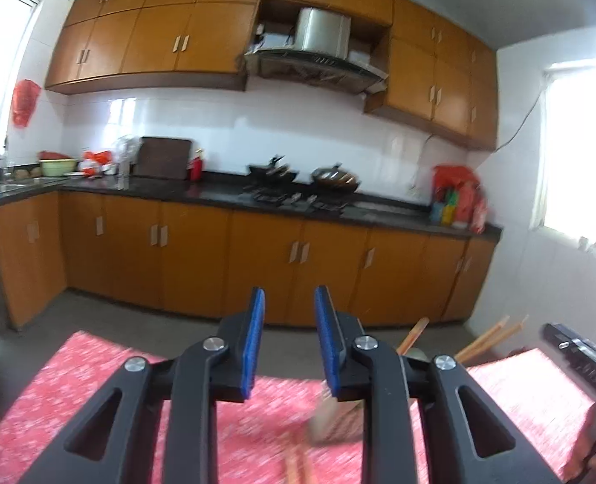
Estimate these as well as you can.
What depth does the camera see pixel (x=139, y=238) at (metres)? Format: JSON
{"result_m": 1.2}
Depth comparison between pixel (x=263, y=235) and pixel (x=249, y=365): which is farther? Format: JSON
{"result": "pixel (x=263, y=235)"}
Quick one: pixel (x=383, y=165) nearer the lens than pixel (x=126, y=135)? Format: JSON
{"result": false}
Determine whether pixel (x=333, y=97) or pixel (x=154, y=268) is closer to the camera. Format: JSON
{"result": "pixel (x=154, y=268)"}
